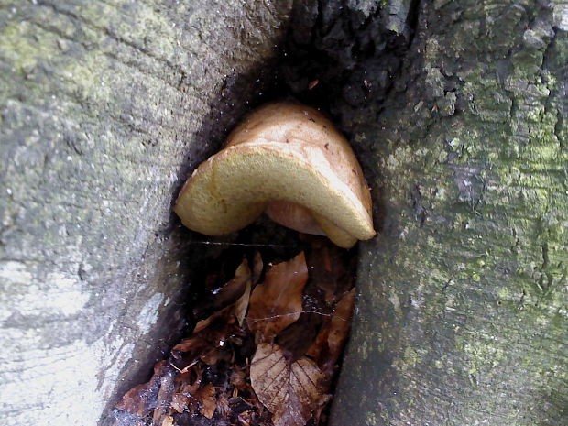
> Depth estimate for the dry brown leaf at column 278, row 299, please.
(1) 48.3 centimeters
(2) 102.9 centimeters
(1)
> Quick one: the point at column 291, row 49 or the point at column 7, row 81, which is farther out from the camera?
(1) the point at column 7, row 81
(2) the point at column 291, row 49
(2)
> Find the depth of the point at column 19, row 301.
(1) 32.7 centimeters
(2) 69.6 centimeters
(1)
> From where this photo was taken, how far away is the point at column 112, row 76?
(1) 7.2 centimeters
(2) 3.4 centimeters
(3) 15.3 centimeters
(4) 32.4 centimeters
(4)
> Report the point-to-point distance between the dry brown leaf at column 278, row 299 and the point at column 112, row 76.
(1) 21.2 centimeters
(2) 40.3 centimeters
(1)
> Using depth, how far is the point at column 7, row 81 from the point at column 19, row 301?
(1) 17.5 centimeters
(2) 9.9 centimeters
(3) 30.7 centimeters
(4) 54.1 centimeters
(2)
